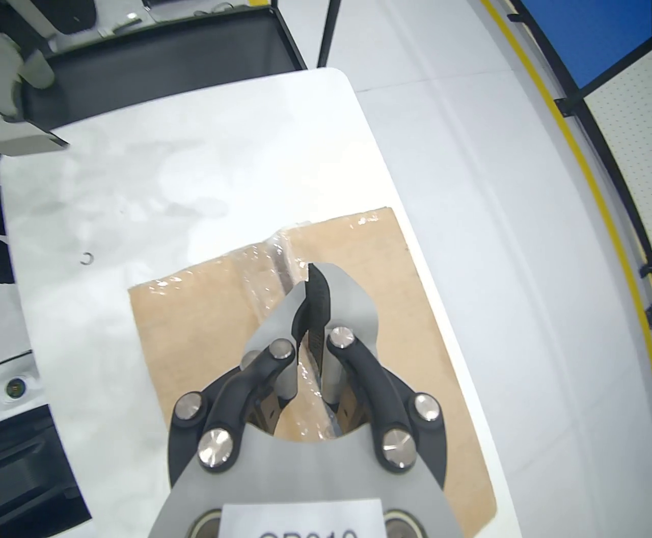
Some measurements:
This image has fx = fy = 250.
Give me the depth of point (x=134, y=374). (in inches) 12.3 in
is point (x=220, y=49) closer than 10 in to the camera no
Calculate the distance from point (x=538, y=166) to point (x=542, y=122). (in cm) 36.2 cm
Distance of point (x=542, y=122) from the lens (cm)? 143.6 cm
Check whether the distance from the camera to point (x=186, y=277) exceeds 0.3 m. no
